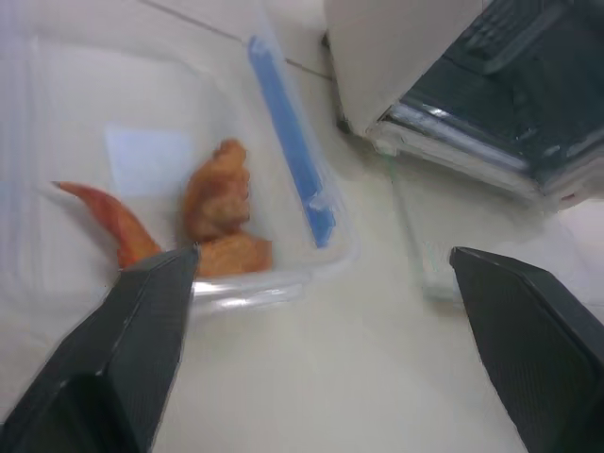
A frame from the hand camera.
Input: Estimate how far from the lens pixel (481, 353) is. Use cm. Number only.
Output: 8.6
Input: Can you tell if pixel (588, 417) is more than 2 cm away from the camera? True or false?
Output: True.
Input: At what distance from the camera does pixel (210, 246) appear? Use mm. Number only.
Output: 182
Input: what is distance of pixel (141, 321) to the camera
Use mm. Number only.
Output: 66
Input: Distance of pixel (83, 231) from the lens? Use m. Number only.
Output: 0.169
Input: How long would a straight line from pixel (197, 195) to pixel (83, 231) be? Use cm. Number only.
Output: 5.6
